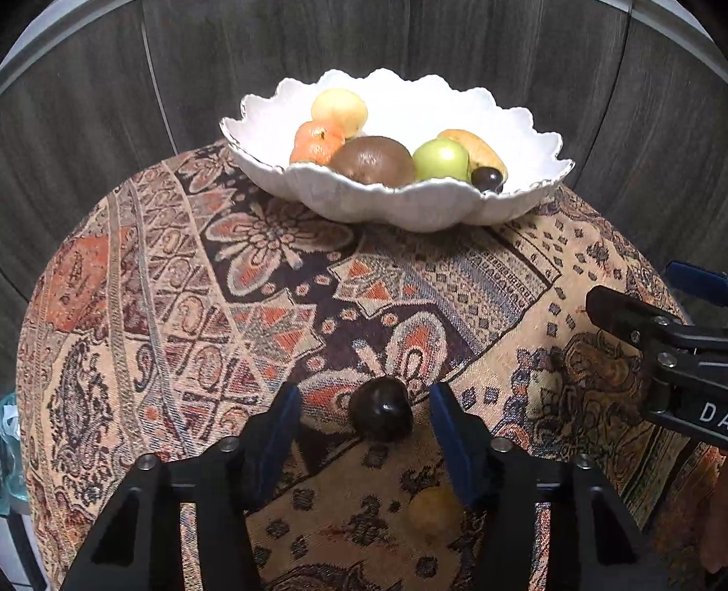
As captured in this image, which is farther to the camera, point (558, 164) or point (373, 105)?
point (373, 105)

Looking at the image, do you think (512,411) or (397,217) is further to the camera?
(397,217)

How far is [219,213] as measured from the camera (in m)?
0.217

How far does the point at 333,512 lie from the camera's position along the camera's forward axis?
0.100 metres

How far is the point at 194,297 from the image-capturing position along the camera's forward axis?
167 millimetres

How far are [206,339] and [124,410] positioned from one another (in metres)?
0.070

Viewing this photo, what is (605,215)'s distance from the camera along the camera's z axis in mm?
304

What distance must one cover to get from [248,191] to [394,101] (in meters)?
0.205

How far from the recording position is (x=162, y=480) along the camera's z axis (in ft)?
0.176

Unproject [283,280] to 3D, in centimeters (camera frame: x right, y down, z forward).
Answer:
(-5.0, -0.9, 17.7)

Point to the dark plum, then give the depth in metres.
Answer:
(381, 414), 0.112 metres

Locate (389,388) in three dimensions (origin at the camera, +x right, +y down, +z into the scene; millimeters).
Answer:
(11, 39, 118)

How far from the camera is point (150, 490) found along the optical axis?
0.154 ft

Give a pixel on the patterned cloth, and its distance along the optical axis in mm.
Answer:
[176, 323], 155 mm

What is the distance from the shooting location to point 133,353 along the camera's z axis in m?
0.140

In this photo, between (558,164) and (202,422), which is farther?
(558,164)

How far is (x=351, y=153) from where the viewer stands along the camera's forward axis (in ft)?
0.539

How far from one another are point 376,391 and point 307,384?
3.9 cm

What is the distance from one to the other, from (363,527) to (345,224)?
0.188 m
